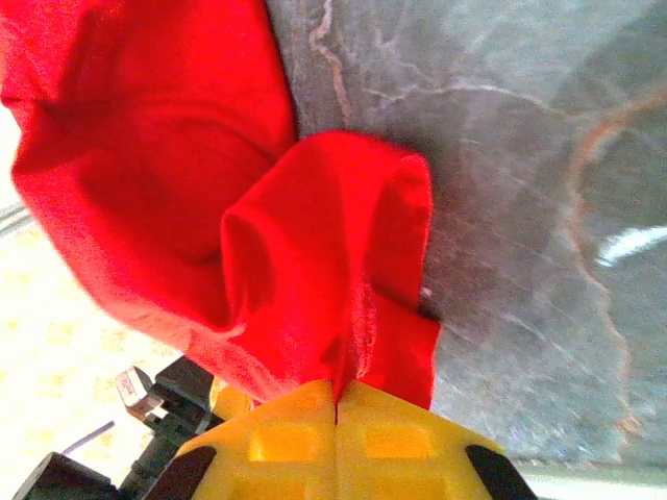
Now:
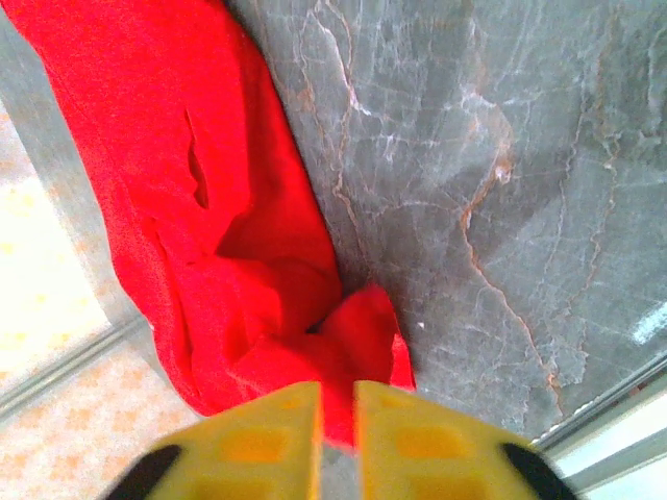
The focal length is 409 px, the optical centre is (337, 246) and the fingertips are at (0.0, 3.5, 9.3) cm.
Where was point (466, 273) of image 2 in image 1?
[543, 240]
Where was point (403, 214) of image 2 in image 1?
[448, 106]
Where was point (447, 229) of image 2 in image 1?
[538, 156]
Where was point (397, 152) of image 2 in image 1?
out of view
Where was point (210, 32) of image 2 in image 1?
out of view
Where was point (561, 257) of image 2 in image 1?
out of view
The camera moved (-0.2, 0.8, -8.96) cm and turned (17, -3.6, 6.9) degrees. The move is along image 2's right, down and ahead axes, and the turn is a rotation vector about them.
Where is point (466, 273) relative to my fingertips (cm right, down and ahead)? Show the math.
Match in image 1: (543, 240)
Lens distortion: small
With the camera's turn undone = (543, 240) rotated by (-17, 3.6, -6.9) degrees = (589, 338)
Parallax in x = 589 - 466 = 123 px
Pixels from centre = 589 - 337 = 252 px
Depth = (focal length * move right - pixels from centre * move ahead) / parallax = (409 * (-0.2) - 252 * (-8.96)) / 123 = (-81.8 - (-2257.92)) / 123 = 2176.12 / 123 = 17.7 cm
Right of the camera = (x - centre x) * depth / focal length = (466 - 337) * 17.7 / 409 = 5.6 cm
Down from the camera = (y - centre y) * depth / focal length = (273 - 246) * 17.7 / 409 = 1.2 cm
Offset = (right, down, depth) - fingertips = (5.6, 1.2, 17.7) - (0.0, 3.5, 9.3) = (5.6, -2.3, 8.4) cm
Between the fingers? no
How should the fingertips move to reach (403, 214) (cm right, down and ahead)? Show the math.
Match in image 1: (448, 106)
Lens distortion: small
With the camera's turn undone = (448, 106) rotated by (-17, 3.6, -6.9) degrees = (459, 218)
Parallax in x = 459 - 403 = 56 px
Pixels from centre = 459 - 337 = 122 px
Depth = (focal length * move right - pixels from centre * move ahead) / parallax = (409 * (-0.2) - 122 * (-8.96)) / 56 = (-81.8 - (-1093.12)) / 56 = 1011.32 / 56 = 18.1 cm
Right of the camera = (x - centre x) * depth / focal length = (403 - 337) * 18.1 / 409 = 2.9 cm
Down from the camera = (y - centre y) * depth / focal length = (214 - 246) * 18.1 / 409 = -1.4 cm
Offset = (right, down, depth) - fingertips = (2.9, -1.4, 18.1) - (0.0, 3.5, 9.3) = (2.9, -4.9, 8.8) cm
Between the fingers? no
